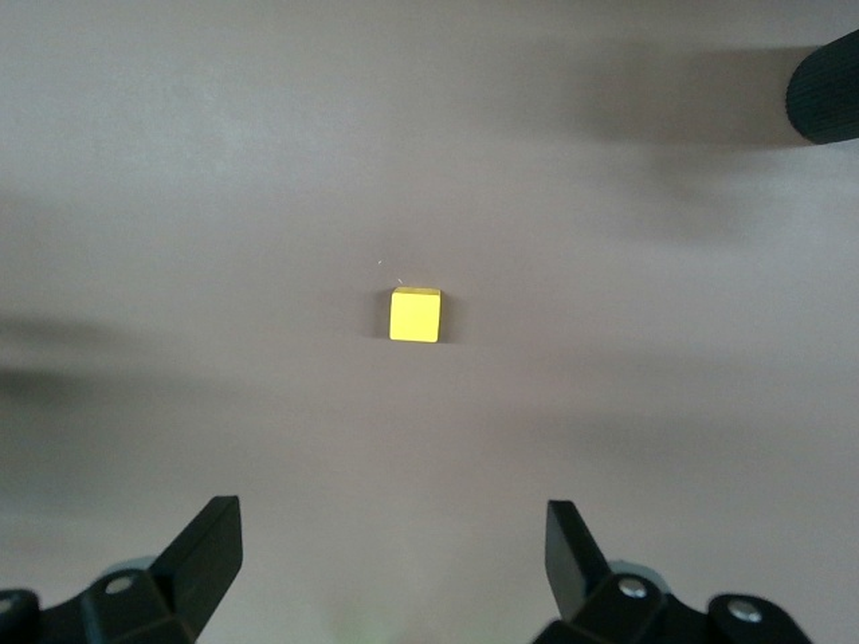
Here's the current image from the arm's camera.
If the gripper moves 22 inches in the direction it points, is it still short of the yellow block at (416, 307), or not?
nope
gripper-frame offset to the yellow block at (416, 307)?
0.1 inches left / 1.3 inches up / 14.7 inches forward
